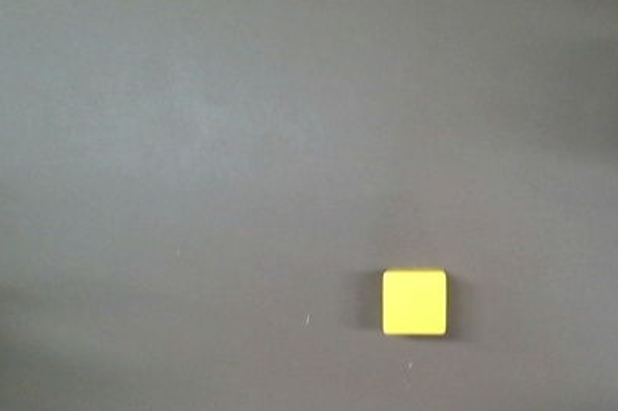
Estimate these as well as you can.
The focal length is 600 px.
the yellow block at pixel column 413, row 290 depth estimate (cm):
47.5
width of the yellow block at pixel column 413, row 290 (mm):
49
